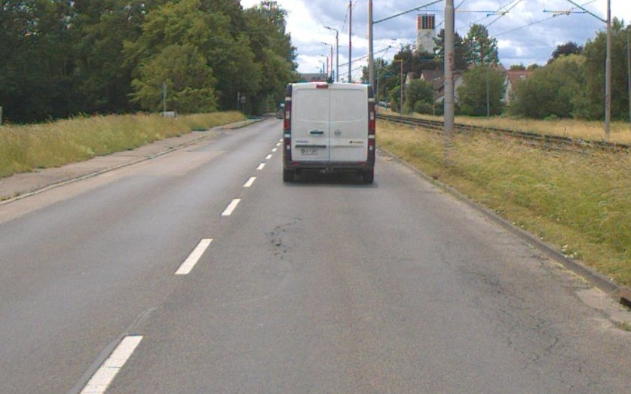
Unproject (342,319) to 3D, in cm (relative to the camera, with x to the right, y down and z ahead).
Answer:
(20, 84, 892)

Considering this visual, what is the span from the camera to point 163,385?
22.3ft

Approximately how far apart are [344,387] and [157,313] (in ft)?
8.64

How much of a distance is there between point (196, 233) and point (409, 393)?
832 cm

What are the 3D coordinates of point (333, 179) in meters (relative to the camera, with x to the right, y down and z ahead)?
(0.38, -0.35, 25.42)

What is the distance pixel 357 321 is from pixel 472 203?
11005 millimetres

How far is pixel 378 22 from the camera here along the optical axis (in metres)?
58.3

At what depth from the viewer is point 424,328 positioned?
8.73m

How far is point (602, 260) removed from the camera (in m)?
11.5

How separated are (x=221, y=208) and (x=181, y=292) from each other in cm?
837

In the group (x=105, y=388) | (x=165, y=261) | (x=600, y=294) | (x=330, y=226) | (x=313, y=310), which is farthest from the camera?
(x=330, y=226)

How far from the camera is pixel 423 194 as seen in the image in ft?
70.8

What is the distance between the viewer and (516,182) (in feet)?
60.5

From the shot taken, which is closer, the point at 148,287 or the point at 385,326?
the point at 385,326

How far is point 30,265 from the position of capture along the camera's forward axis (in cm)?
1217

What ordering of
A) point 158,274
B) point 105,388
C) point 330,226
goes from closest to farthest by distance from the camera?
point 105,388 → point 158,274 → point 330,226

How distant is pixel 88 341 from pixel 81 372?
1.06m

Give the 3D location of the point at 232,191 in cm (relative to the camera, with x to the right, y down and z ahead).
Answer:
(-148, -9, 2182)

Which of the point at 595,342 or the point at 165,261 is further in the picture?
the point at 165,261

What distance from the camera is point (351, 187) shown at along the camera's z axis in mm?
23174

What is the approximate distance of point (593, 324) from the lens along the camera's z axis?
350 inches

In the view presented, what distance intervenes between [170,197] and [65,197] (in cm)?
183

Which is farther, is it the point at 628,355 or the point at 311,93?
the point at 311,93
